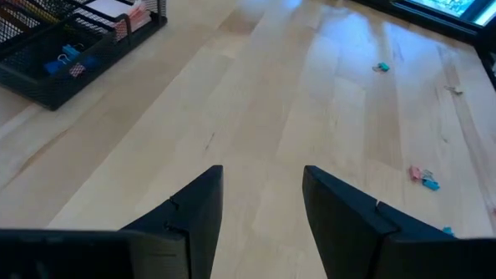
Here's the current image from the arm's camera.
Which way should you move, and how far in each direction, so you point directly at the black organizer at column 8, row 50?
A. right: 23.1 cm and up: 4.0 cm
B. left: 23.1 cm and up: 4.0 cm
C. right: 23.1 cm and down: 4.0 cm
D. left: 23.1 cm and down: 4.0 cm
B
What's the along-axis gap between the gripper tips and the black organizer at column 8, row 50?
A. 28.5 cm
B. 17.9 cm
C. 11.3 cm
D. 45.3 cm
B
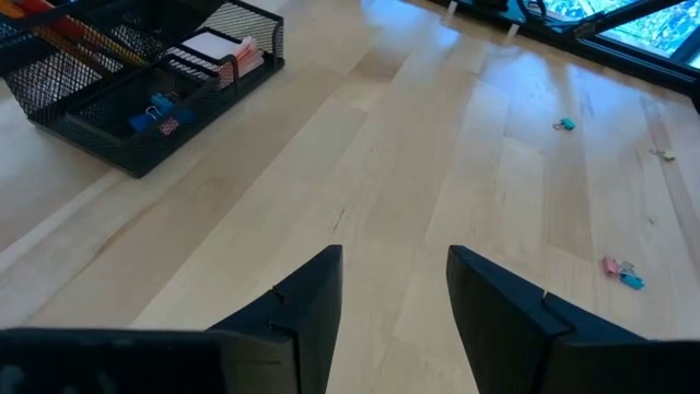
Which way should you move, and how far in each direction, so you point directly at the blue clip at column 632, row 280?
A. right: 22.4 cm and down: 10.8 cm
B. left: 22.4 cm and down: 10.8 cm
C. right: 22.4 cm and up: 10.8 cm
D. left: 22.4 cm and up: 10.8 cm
A
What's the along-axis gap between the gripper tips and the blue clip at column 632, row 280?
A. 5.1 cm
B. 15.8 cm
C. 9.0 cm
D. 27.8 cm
B
